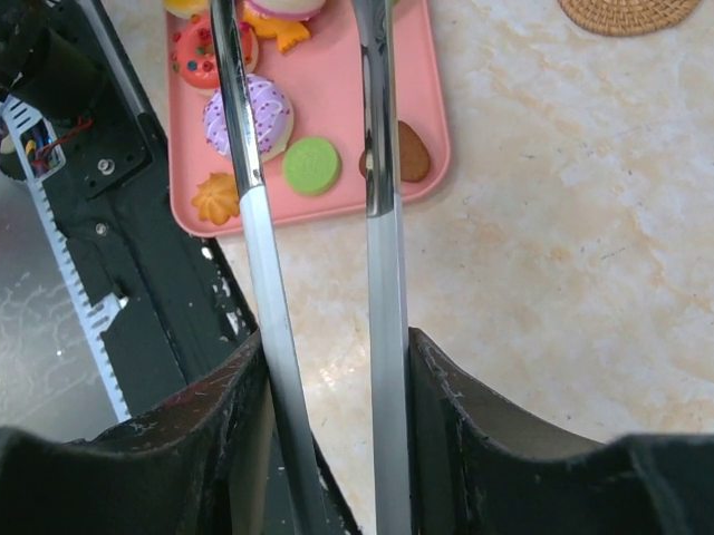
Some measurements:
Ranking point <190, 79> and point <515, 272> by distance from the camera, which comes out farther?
Point <190, 79>.

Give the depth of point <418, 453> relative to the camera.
10.5 centimetres.

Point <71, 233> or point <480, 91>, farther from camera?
Point <71, 233>.

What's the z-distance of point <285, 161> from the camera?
36.8 centimetres.

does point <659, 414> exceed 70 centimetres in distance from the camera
No.

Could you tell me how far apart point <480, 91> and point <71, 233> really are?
35.2 centimetres.

